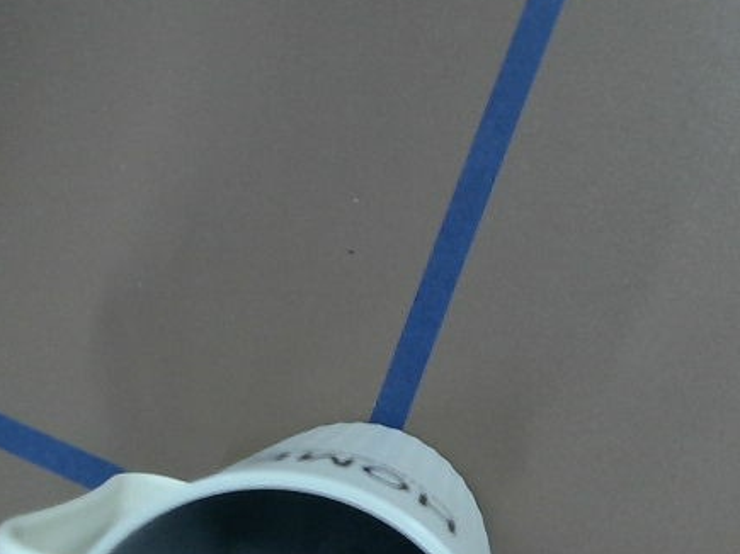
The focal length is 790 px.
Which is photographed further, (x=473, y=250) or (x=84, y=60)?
(x=84, y=60)

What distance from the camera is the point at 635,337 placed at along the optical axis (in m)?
0.220

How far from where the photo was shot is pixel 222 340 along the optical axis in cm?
23.8

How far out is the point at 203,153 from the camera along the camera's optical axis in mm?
243

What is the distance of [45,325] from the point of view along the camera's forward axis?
24.7cm

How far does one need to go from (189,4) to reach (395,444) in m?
0.148

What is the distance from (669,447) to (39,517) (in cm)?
17.5

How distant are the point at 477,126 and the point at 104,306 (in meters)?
0.125

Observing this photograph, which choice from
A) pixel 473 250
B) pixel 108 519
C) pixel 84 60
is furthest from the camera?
pixel 84 60

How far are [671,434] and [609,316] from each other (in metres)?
0.037

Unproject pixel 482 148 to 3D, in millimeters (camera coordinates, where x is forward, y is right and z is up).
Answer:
(230, 33, 37)

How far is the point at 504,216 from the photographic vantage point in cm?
22.8

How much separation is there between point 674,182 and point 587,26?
0.052 m

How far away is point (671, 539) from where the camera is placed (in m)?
0.215

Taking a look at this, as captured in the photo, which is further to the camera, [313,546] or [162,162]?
[162,162]

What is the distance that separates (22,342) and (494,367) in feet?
0.477

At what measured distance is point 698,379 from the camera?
0.217 m

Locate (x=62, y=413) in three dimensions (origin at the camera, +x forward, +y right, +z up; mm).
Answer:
(244, -94, -42)

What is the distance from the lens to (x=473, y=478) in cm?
22.4

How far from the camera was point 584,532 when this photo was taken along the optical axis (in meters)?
0.218

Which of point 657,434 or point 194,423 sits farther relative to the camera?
point 194,423

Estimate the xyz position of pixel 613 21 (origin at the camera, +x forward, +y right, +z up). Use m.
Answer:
(0.228, 0.070, 0.073)

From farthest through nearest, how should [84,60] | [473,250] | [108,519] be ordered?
[84,60] → [473,250] → [108,519]
